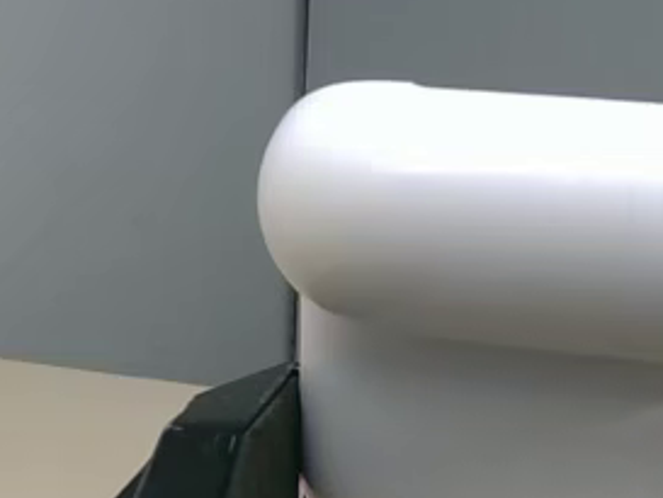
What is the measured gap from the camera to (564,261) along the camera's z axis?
76 millimetres

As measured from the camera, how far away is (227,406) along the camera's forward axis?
0.088m

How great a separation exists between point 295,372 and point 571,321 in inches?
1.28

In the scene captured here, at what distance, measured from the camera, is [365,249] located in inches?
3.13

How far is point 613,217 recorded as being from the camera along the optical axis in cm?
7.5

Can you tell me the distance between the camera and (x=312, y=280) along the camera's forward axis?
0.276 feet

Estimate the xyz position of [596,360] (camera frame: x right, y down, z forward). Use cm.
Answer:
(2.4, 1.0, 8.4)

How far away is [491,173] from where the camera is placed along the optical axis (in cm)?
7.8

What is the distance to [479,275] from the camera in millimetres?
78

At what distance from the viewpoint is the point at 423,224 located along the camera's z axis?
78mm

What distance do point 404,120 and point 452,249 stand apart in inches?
0.47

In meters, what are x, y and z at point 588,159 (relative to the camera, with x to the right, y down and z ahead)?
(0.021, -0.007, 0.077)

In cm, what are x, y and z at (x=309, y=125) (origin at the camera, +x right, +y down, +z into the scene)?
(-0.2, -1.0, 8.4)

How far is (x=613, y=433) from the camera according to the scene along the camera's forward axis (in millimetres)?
85
